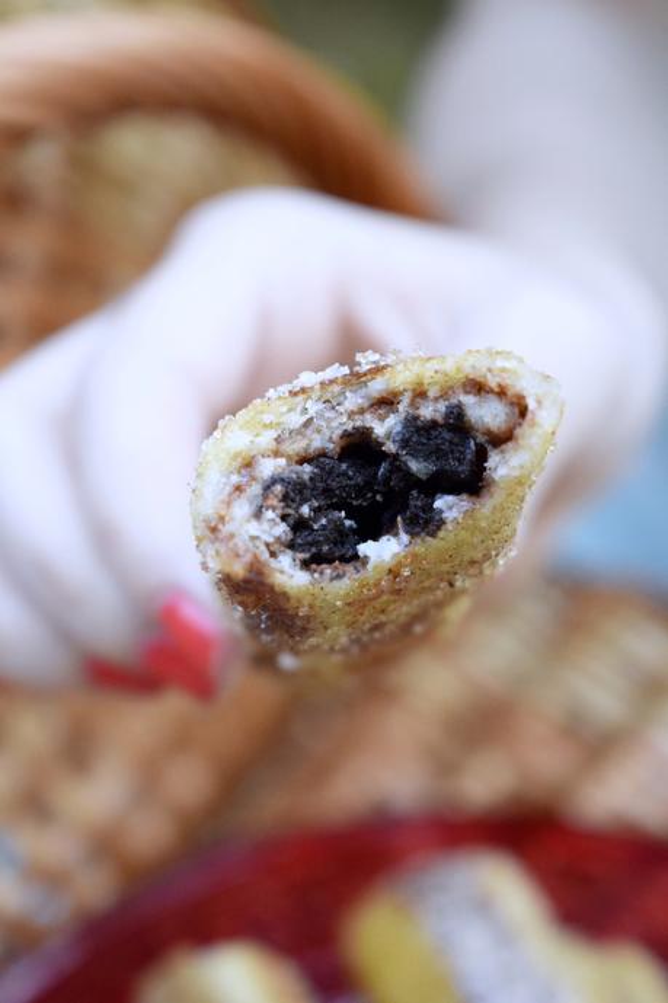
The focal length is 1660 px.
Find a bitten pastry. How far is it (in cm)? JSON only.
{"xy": [370, 497], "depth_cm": 17.3}
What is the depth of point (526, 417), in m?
0.167
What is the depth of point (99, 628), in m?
0.241
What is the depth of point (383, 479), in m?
0.173
